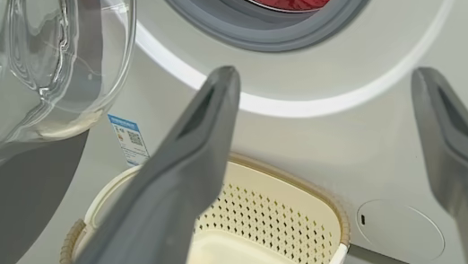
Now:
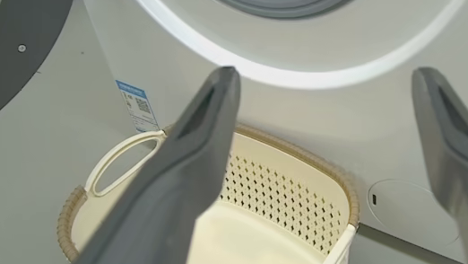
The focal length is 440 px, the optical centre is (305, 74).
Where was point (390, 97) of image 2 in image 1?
[375, 121]
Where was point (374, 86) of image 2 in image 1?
[359, 113]
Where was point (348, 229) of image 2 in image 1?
[340, 248]
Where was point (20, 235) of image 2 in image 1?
out of view
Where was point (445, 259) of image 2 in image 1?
out of view
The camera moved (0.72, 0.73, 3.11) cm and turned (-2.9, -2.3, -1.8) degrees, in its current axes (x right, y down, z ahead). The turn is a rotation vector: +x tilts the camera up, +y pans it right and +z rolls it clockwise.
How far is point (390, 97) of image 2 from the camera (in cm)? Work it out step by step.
Match in image 1: (375, 121)
Lens distortion: small
Without the rotation = (375, 121) rotated by (2.9, 2.3, 1.8) degrees = (392, 101)
Parallax in y = 101 - 97 = 4 px, too small to triangulate
Depth ≈ 40.6 cm
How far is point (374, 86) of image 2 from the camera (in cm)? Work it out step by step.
Match in image 1: (359, 113)
Lens distortion: small
Without the rotation = (359, 113) rotated by (2.9, 2.3, 1.8) degrees = (376, 93)
Parallax in y = 93 - 86 = 7 px, too small to triangulate
Depth ≈ 40.8 cm
